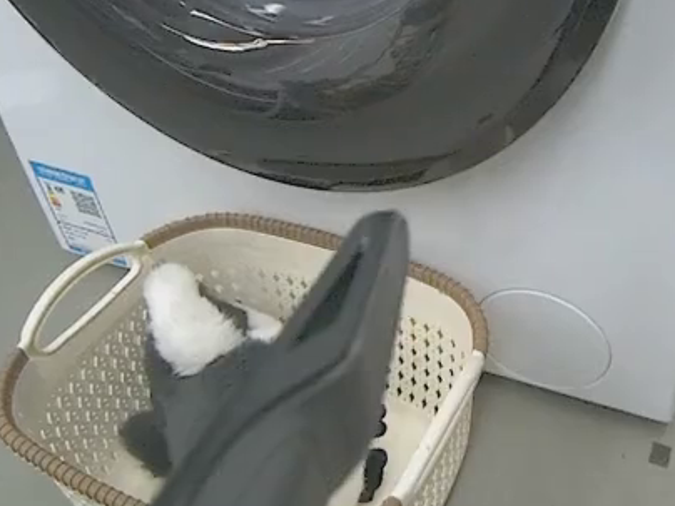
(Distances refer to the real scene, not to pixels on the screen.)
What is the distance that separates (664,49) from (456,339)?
11.01 inches

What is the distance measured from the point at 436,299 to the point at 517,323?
0.224ft

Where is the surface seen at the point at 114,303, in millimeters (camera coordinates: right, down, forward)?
(-161, 35, 675)

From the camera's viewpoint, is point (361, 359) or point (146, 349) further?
point (146, 349)

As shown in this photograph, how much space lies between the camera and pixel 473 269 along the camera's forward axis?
24.19 inches

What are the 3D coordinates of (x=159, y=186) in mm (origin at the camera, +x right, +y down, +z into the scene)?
(-143, -58, 736)

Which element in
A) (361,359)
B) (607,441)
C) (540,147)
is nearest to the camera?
(361,359)

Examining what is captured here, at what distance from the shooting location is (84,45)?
61.1cm

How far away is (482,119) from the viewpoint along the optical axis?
460 mm

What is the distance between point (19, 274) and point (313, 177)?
1.527 feet

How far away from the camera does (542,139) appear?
0.505 m

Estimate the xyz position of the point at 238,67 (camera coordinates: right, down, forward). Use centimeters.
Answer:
(-6.3, -12.2, 56.0)

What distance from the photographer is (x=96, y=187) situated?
785 mm

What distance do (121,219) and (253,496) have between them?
29.35 inches

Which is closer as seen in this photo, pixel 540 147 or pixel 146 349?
pixel 540 147

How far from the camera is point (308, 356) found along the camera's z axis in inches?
3.55

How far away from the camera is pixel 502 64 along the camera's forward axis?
1.417ft

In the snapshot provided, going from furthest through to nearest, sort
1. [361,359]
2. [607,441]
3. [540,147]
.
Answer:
[607,441] > [540,147] > [361,359]

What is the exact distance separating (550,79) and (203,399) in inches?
13.08

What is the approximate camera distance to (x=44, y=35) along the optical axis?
2.054 ft

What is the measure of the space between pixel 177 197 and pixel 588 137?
1.236 ft

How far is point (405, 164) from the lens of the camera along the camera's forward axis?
514 millimetres
